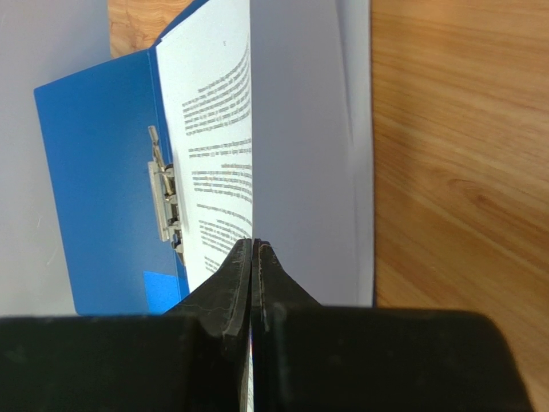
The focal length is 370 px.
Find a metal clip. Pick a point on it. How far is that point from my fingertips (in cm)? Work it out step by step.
Where the fingertips would meet: at (249, 247), depth ≈ 14.9 cm
Metal clip: at (160, 170), depth ≈ 31.4 cm
Ahead = object depth - fingertip depth = 31.4 - 14.9 = 16.5 cm
Right of the fingertips ≈ -7.6 cm
Down from the fingertips ≈ -4.6 cm
Straight-line distance = √(ahead² + right² + down²) = √(16.5² + (-7.6)² + (-4.6)²) = 18.7 cm
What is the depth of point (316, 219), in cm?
16.7
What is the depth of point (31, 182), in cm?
56.1
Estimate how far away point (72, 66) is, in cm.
50.9
